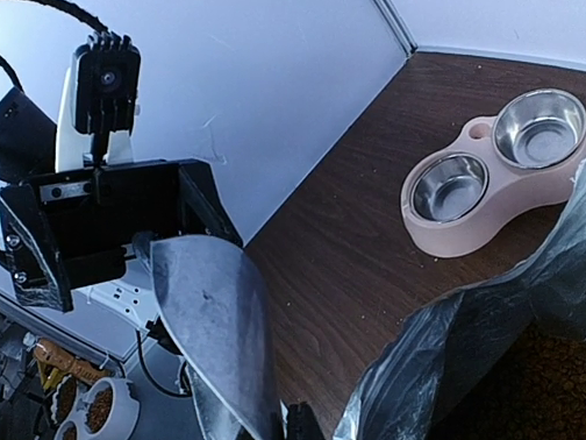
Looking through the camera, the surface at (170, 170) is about 23.2 cm away.
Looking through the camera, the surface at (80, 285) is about 20.5 cm away.
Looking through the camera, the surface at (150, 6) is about 59.0 cm away.
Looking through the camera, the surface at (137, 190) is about 22.3 cm away.
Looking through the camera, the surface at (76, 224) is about 20.9 cm away.
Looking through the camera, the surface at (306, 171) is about 83.7 cm away.
